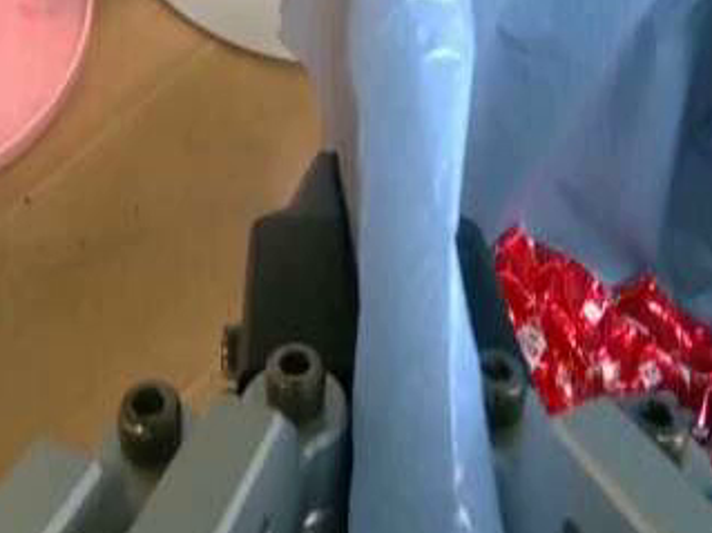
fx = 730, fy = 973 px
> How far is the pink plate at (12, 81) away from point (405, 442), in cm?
45.3 centimeters
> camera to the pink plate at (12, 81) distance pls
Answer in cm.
45.9 centimeters
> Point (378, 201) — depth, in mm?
96 millimeters
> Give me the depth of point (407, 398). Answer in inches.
3.5 inches
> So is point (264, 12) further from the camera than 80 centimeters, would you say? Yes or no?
No
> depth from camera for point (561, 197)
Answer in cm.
25.9 centimeters
